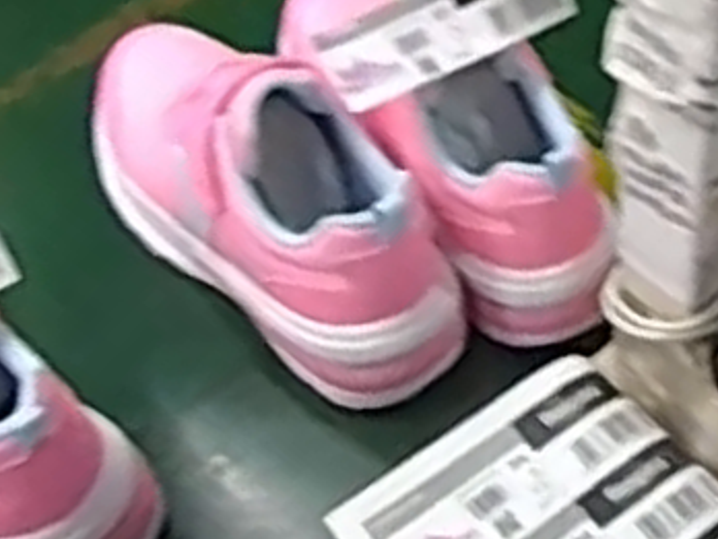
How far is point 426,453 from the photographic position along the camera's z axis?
60.5cm

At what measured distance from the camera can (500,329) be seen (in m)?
0.702

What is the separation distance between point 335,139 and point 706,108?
248 millimetres

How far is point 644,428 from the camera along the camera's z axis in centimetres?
59.6

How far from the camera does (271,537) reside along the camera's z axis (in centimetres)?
66.8

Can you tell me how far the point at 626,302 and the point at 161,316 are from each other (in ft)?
0.860

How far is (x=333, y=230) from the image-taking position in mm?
640

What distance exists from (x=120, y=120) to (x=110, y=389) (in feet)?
0.447

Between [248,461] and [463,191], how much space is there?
0.164 meters

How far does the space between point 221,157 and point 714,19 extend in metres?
0.279

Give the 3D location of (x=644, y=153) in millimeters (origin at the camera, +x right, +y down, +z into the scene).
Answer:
(104, -42, 537)

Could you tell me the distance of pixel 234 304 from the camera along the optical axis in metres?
0.736

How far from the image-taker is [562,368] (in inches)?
24.13

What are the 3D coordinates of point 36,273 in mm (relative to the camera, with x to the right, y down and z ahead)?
(-166, 3, 810)

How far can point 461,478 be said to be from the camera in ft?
1.958

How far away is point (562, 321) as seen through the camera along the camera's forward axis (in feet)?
2.281

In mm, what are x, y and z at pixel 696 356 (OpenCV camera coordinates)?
(133, 34, 577)
